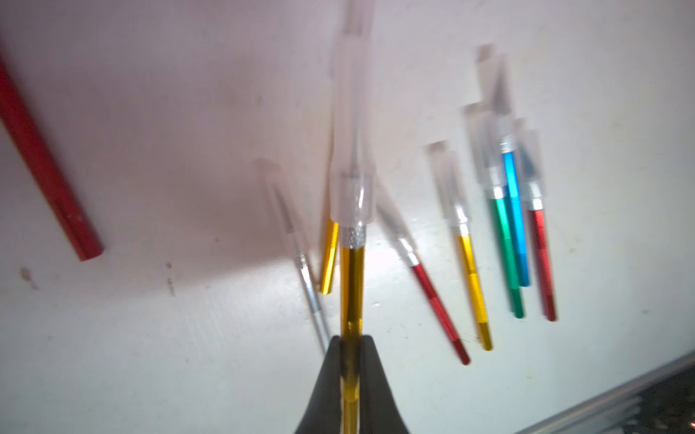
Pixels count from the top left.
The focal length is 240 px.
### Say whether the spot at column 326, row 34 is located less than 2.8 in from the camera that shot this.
no

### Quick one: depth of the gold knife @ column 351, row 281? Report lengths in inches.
That's 3.1 in.

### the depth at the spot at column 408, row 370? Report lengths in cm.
Its depth is about 17.1 cm.

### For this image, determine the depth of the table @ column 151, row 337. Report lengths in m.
The camera is 0.126 m from the table @ column 151, row 337.

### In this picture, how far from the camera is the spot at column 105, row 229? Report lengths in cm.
About 11.0 cm.

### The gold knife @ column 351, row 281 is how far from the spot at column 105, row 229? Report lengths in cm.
About 11.7 cm apart.

